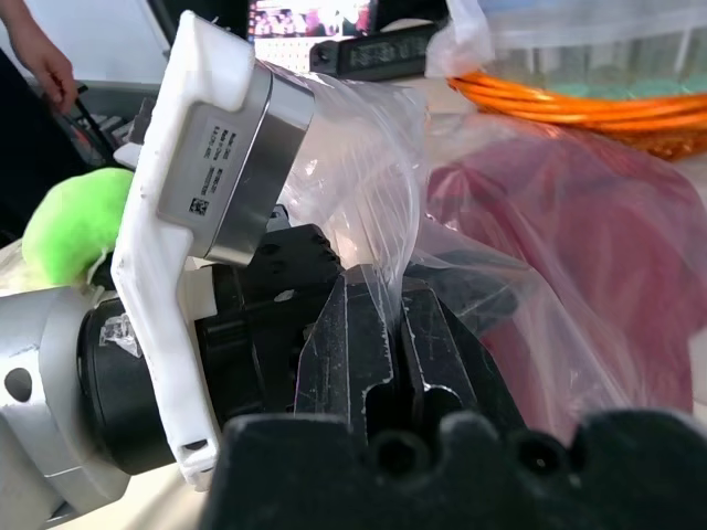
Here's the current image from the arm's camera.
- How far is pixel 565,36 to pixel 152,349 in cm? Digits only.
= 34.1
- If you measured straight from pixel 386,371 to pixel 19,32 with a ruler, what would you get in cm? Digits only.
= 96.8
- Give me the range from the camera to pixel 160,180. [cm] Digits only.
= 8.0
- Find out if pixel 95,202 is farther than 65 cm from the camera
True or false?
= False
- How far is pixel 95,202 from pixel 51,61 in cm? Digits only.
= 63.4
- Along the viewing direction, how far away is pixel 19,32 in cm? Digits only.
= 73.4
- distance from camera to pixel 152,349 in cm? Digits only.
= 8.1
